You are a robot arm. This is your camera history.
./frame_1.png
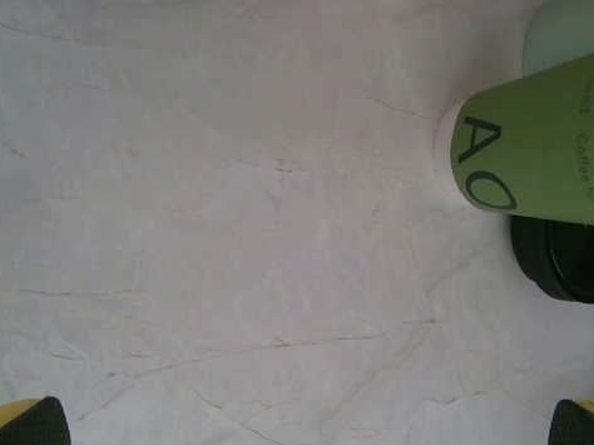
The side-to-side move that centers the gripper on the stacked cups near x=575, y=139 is 0.108m to the right.
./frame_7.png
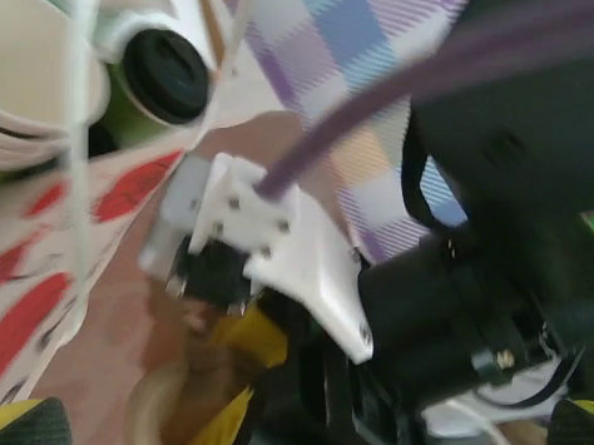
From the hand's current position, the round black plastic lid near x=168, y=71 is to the left.
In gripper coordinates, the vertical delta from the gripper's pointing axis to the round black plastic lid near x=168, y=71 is 0.021m up.
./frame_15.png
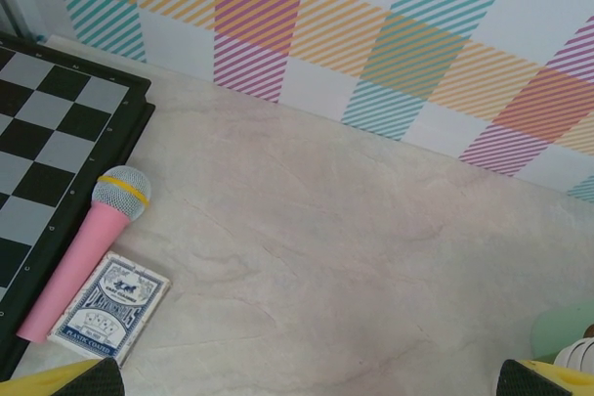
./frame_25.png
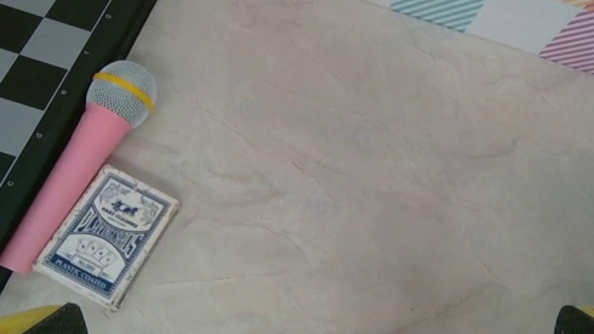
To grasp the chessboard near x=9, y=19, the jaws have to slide left.
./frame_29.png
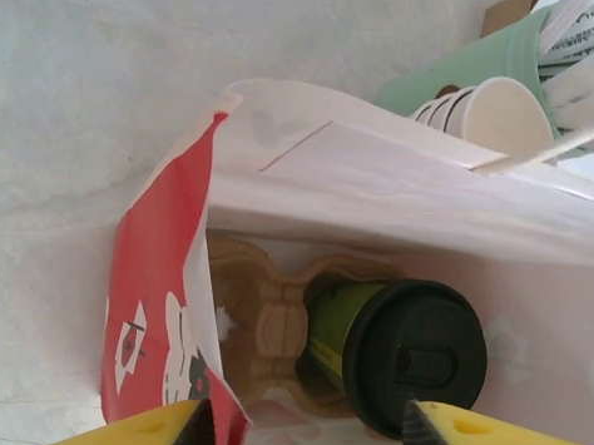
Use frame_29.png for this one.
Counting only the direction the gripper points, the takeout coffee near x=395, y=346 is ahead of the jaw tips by 0.131m.
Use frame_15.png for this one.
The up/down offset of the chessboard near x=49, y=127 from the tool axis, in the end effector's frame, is 0.003m up.
